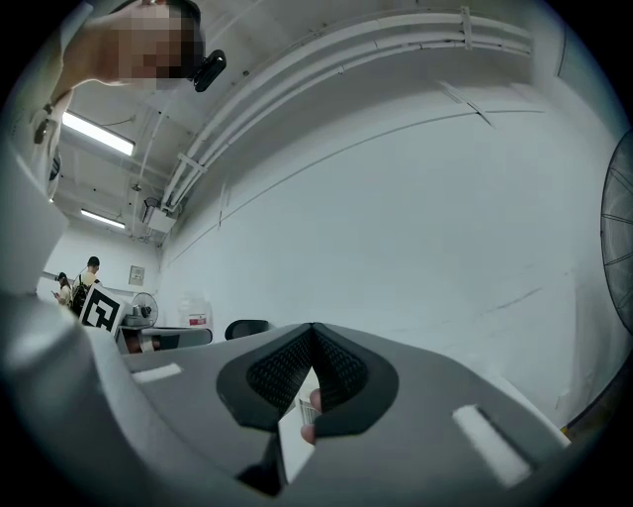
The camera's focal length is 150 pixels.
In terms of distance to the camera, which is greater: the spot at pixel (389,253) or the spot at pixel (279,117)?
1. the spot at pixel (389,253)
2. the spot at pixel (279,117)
2. the spot at pixel (279,117)
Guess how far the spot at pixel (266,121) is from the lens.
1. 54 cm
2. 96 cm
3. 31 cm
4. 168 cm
4. 168 cm
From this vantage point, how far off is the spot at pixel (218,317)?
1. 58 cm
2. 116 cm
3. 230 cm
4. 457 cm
2. 116 cm
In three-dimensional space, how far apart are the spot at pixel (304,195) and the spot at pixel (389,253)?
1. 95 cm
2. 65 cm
2. 65 cm
